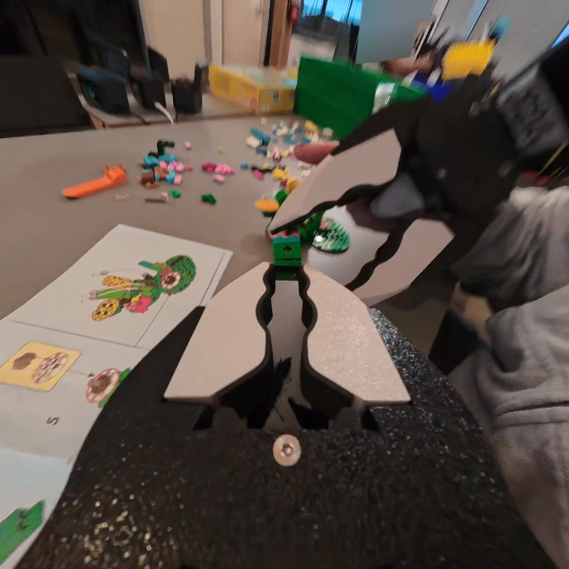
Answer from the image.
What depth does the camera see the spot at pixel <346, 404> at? 6.5 cm
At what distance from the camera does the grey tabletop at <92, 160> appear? 33.7 cm
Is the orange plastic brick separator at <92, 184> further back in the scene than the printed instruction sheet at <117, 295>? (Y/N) Y
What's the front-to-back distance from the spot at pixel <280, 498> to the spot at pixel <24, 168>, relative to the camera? 25.1 cm
